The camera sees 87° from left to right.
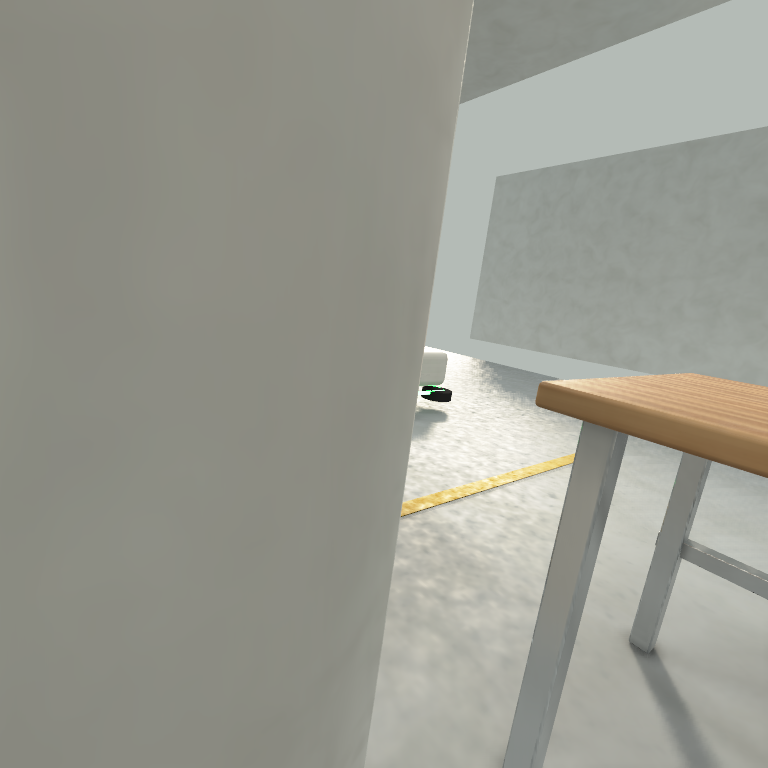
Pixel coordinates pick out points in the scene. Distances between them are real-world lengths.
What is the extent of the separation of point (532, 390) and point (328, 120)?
4761 millimetres

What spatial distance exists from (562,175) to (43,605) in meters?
10.950

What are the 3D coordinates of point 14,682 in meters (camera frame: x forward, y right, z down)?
(0.084, -0.076, 0.062)

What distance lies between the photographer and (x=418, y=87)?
0.122m

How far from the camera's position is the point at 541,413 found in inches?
138.36

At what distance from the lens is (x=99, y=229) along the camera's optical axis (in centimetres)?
7.5

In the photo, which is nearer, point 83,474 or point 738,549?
point 83,474

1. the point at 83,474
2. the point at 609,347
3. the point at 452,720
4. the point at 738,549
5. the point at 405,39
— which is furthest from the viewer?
the point at 609,347

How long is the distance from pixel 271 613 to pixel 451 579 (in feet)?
4.112

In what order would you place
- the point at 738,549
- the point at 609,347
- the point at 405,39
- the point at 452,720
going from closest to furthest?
the point at 405,39, the point at 452,720, the point at 738,549, the point at 609,347

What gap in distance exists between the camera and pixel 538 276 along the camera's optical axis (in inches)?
378.79

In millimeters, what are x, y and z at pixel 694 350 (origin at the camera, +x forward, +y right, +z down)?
(7293, 5596, -604)

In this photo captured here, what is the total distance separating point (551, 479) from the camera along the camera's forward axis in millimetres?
2099

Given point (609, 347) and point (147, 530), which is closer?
point (147, 530)

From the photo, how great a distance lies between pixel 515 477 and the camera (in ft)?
6.734

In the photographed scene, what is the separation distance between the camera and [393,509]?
17.0 cm

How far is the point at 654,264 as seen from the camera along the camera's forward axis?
25.383ft

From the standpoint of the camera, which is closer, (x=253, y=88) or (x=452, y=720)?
(x=253, y=88)

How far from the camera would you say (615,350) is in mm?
8336

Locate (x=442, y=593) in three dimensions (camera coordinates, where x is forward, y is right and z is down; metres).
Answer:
(1.171, 0.169, 0.606)

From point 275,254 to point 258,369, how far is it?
0.094 ft

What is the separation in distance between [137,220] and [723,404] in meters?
0.740

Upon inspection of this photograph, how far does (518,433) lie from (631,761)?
2.145 meters
